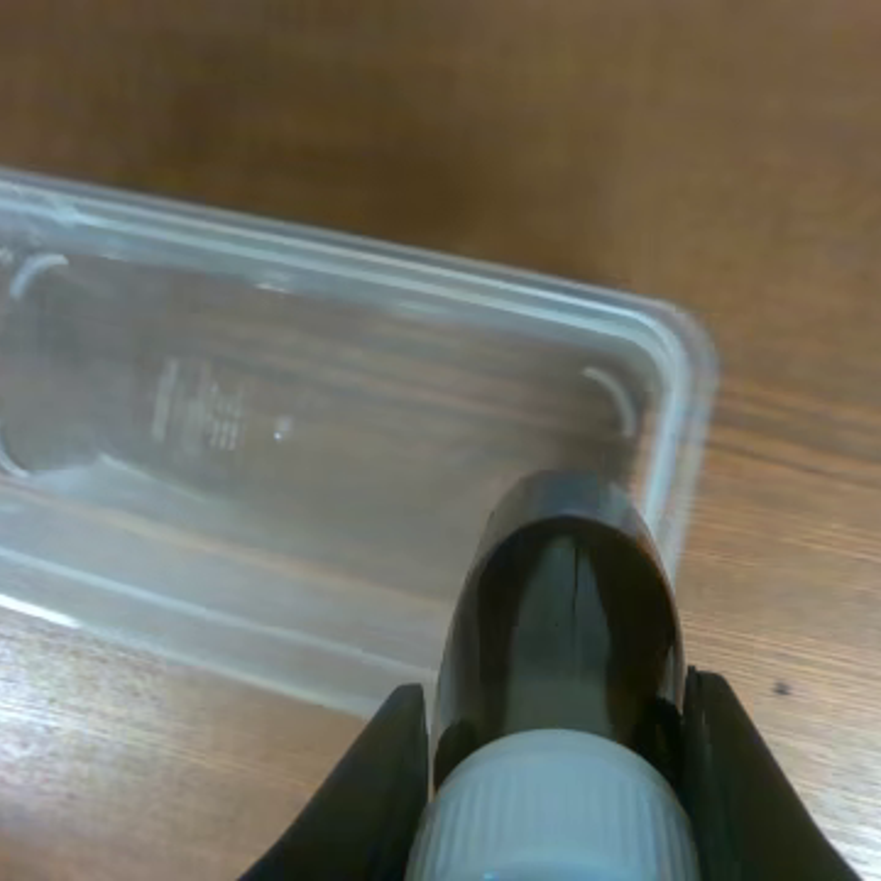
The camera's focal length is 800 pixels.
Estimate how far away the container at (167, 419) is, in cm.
35.2
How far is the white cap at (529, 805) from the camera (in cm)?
7.4
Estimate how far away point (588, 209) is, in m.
0.318
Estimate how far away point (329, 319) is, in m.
0.336
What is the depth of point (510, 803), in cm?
6.9
